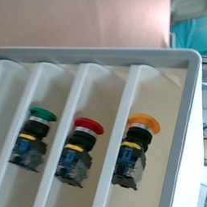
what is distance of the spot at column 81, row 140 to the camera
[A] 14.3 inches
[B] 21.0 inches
[A] 14.3 inches
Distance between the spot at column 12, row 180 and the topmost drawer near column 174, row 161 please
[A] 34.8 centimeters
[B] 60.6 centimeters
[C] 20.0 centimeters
[C] 20.0 centimeters
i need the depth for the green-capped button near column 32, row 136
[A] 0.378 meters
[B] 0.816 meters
[A] 0.378 meters
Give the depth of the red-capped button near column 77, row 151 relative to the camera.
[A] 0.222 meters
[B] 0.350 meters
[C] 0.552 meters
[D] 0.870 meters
[B] 0.350 meters
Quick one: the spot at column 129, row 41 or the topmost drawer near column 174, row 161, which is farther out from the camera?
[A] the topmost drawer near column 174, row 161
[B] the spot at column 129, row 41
[B] the spot at column 129, row 41
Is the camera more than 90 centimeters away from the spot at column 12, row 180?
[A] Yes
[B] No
[B] No
